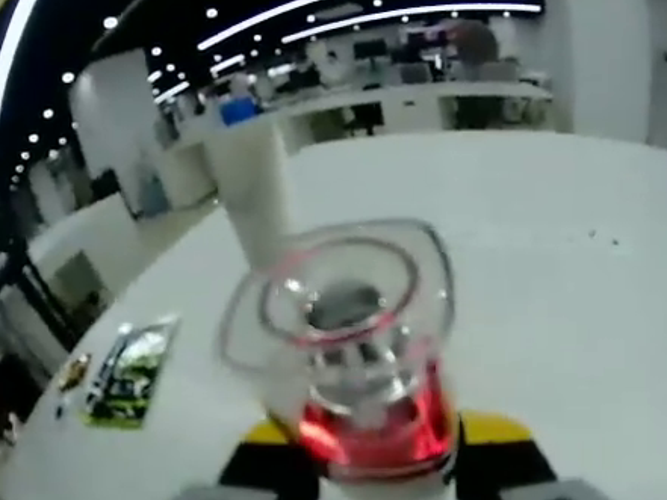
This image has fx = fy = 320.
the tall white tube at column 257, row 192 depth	16.5 cm
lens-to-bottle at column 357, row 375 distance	7.7 cm
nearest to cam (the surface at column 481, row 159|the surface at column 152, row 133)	the surface at column 481, row 159
